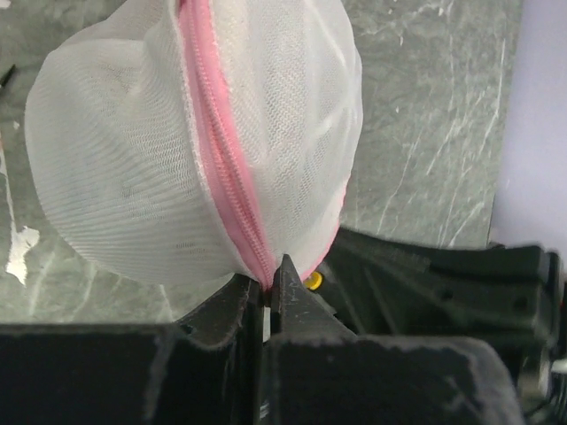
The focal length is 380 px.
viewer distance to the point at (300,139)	131 millimeters
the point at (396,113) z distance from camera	400 millimeters
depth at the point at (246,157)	114 millimeters
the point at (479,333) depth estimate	181 millimeters
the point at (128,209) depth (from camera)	121 millimeters
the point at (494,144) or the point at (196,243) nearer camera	the point at (196,243)
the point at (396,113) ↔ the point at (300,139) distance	302 millimeters
